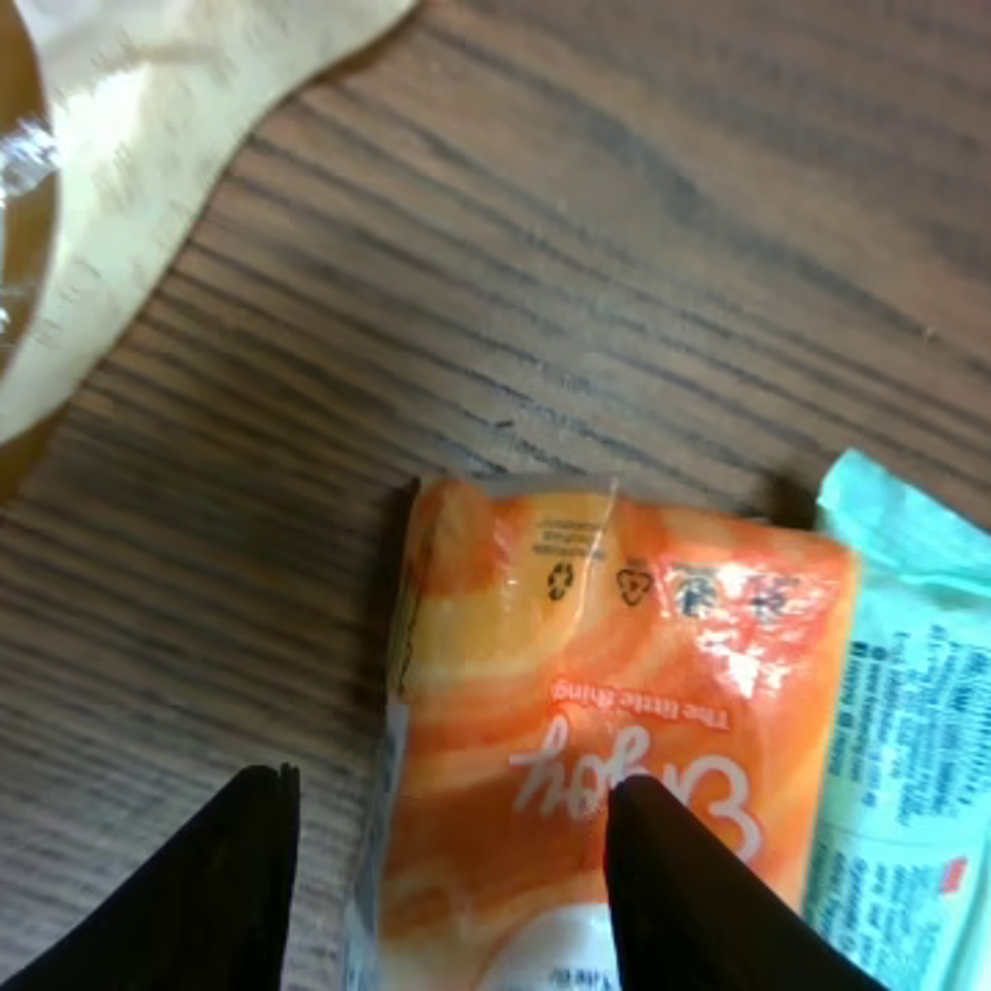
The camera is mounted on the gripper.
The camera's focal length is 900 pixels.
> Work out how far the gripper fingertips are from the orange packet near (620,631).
2.7cm
